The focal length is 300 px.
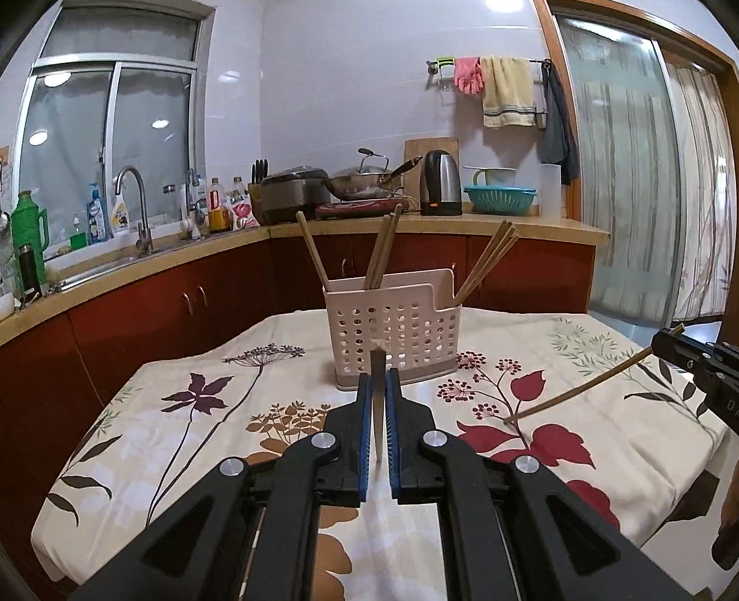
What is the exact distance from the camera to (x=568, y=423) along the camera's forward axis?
11.09 inches

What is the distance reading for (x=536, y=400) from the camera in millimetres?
336

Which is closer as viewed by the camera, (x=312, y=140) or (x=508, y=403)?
(x=508, y=403)

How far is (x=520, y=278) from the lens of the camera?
2.449ft

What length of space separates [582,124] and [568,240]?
1046 mm

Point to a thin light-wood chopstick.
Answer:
[376, 393]

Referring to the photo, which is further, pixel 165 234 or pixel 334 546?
pixel 165 234

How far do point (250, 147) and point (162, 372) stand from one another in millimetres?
1562

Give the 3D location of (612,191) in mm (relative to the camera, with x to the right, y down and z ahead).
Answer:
(1279, -592, 1090)

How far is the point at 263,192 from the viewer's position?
1.162 meters

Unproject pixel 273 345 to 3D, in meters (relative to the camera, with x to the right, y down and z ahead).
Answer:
(-0.197, 0.092, 0.583)

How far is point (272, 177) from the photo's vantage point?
112.7cm

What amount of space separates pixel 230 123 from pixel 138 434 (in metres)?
1.701

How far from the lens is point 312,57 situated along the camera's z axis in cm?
128.1

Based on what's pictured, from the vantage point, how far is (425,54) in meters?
1.058

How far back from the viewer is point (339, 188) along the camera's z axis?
43.14 inches

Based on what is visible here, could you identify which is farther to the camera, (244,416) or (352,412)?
(244,416)

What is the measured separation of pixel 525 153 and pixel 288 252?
108.9 cm

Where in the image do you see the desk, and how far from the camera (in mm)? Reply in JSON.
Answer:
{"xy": [191, 432], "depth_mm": 315}
